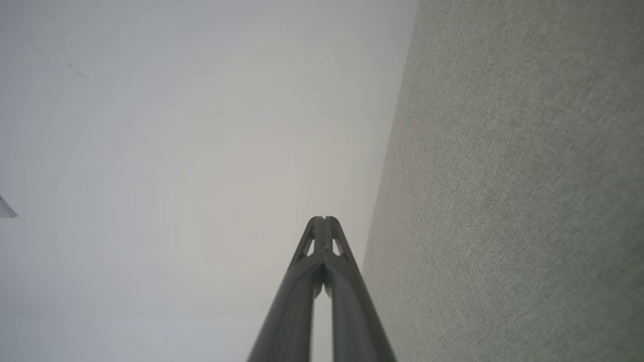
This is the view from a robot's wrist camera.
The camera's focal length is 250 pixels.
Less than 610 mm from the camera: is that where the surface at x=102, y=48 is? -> yes
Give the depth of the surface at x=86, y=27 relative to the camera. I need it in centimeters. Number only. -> 38.3
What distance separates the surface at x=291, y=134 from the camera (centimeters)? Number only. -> 48.0
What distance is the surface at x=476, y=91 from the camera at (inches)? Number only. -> 7.0
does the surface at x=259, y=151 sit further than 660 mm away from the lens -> no
